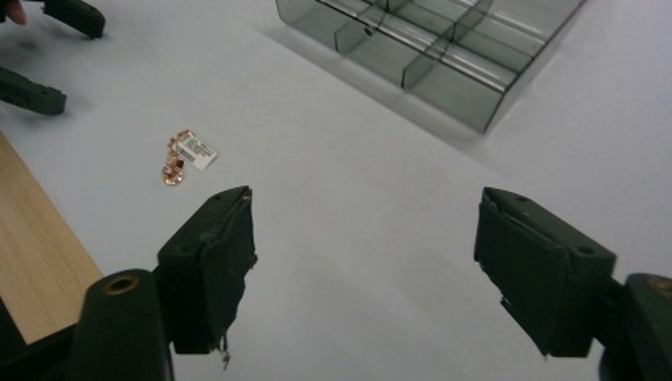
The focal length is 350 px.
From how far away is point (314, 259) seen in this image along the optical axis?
192 mm

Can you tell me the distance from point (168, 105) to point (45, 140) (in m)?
0.087

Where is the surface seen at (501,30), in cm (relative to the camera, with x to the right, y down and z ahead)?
(13.1, -12.5, 27.0)

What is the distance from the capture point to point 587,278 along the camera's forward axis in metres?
0.067

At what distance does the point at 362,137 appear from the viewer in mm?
230

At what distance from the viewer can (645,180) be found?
20.7 centimetres

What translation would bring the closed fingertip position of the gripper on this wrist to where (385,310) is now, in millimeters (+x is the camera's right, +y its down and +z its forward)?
(17, 56, 66)

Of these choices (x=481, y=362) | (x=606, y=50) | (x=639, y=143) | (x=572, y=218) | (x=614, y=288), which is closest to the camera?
(x=614, y=288)

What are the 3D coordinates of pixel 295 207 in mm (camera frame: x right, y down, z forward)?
(-24, 10, 208)

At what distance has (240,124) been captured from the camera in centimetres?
24.0

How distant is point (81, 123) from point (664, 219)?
38.0 cm

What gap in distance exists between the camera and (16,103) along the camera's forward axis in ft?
0.758

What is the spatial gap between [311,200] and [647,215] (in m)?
0.194

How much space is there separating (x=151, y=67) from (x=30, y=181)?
0.116m

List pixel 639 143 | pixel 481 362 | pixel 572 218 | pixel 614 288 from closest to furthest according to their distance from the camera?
1. pixel 614 288
2. pixel 481 362
3. pixel 572 218
4. pixel 639 143

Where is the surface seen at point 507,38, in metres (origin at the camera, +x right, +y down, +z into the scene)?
(0.134, -0.117, 0.266)

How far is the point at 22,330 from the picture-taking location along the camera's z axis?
7.14 inches

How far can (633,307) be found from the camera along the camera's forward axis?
60mm

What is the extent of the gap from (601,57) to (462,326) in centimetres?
23.1

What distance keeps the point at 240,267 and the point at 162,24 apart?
29.5 centimetres

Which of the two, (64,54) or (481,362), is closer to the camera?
(481,362)

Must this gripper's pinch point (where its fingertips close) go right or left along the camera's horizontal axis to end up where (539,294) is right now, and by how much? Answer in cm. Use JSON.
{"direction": "right", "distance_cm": 3.6}

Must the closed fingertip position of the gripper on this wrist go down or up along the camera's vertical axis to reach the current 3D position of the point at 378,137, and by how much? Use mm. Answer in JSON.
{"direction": "up", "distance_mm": 42}

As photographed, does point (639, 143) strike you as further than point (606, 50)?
No

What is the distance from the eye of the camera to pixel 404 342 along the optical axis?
0.561 feet

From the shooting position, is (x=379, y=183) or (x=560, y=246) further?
(x=379, y=183)

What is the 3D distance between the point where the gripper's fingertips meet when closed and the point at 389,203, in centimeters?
9.7
